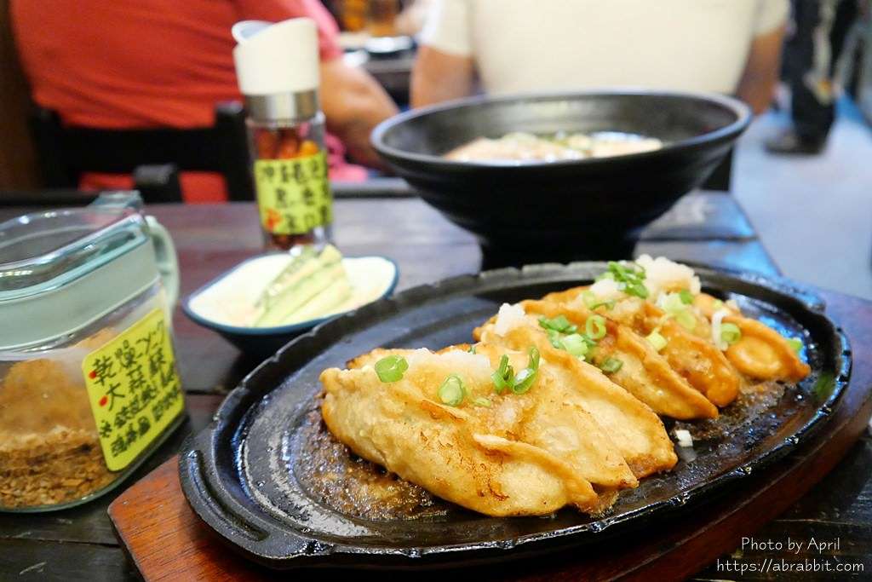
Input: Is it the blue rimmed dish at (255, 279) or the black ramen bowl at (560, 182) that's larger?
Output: black ramen bowl
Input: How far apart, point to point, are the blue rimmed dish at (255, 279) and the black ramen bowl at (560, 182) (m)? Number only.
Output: 0.163
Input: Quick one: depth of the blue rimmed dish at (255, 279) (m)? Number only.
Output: 0.563
